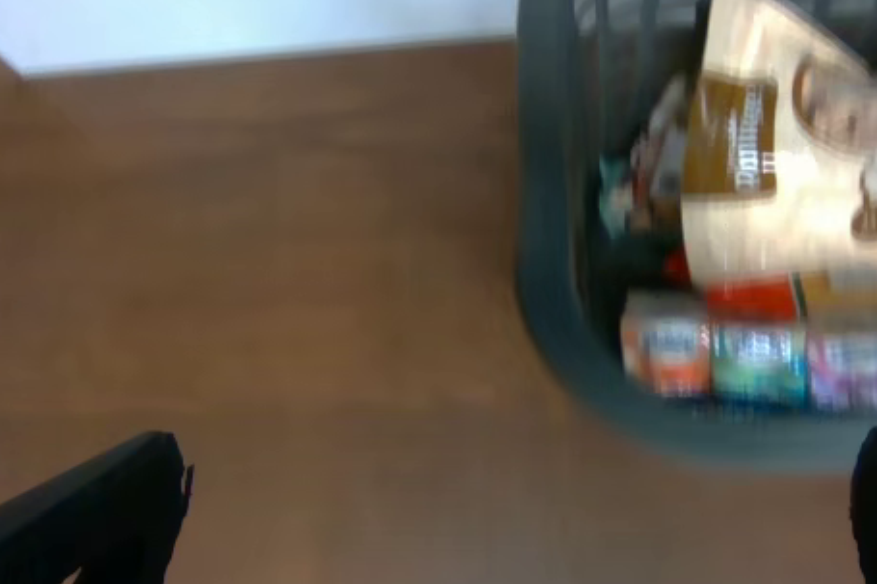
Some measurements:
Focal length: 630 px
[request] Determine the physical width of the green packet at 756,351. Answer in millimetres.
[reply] 50 millimetres
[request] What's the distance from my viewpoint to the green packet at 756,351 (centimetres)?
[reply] 36.3 centimetres
